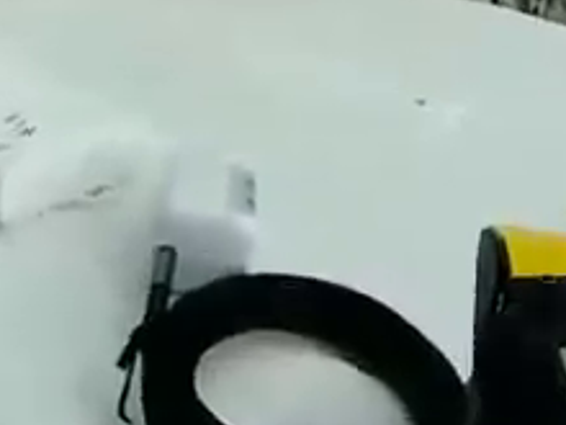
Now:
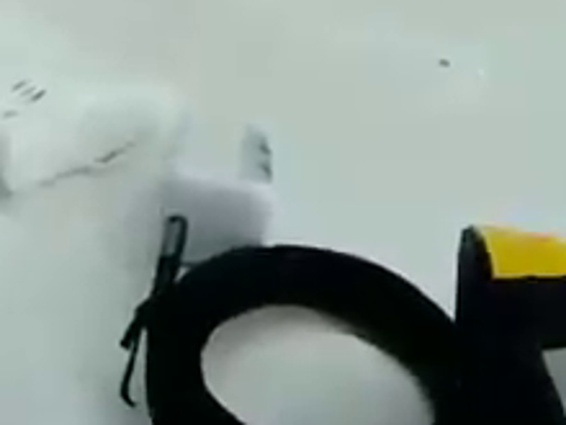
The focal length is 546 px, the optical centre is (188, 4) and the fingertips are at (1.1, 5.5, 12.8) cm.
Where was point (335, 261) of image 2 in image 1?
[321, 289]
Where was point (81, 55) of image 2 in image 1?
[66, 90]
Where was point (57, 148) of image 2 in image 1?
[48, 181]
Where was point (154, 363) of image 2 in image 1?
[149, 383]
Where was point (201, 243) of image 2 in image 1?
[190, 272]
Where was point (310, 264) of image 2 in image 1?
[296, 291]
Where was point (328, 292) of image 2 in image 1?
[314, 318]
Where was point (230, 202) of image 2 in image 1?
[217, 233]
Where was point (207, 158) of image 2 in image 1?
[194, 192]
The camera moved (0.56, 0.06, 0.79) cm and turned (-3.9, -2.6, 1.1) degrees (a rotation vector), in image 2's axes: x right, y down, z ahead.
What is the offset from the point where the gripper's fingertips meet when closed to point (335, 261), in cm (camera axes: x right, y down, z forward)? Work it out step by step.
Match in image 1: (321, 289)
Lens distortion: too large to triangulate
Depth by eye ≈ 14.8 cm
Right of the camera ≈ 4.5 cm
Down from the camera ≈ 7.8 cm
From the fingertips = (right, down, depth) - fingertips = (4.5, 7.8, 14.8) - (1.1, 5.5, 12.8) = (3.4, 2.3, 2.0) cm
Between the fingers? no
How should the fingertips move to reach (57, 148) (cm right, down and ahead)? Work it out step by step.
Match in image 1: (48, 181)
Lens distortion: too large to triangulate
Depth by eye ≈ 20.3 cm
Right of the camera ≈ -5.1 cm
Down from the camera ≈ 5.6 cm
From the fingertips = (right, down, depth) - fingertips = (-5.1, 5.6, 20.3) - (1.1, 5.5, 12.8) = (-6.2, 0.1, 7.5) cm
Between the fingers? no
